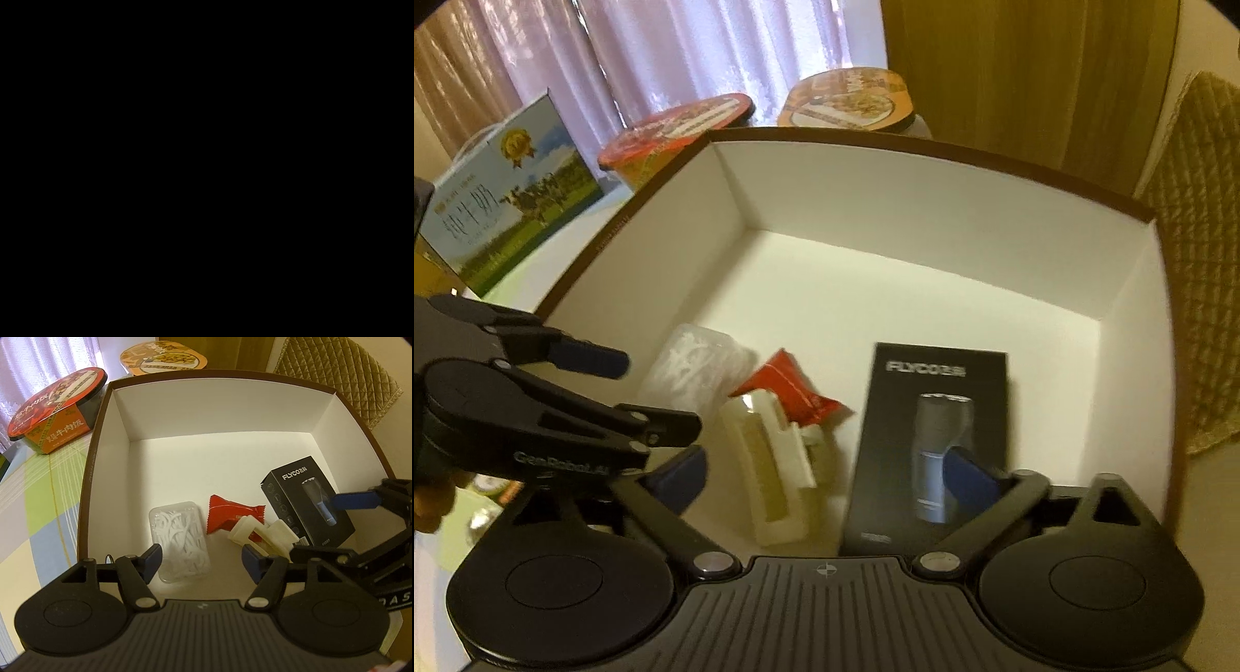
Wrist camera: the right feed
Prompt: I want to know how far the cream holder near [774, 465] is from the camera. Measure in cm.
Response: 20.3

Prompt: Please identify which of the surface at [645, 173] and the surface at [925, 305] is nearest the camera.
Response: surface at [925, 305]

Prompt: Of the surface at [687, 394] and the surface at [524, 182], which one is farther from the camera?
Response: surface at [524, 182]

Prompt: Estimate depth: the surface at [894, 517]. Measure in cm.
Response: 17.0

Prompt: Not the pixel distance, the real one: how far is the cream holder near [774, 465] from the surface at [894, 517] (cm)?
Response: 7.1

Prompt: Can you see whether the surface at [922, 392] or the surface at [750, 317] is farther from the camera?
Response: surface at [750, 317]

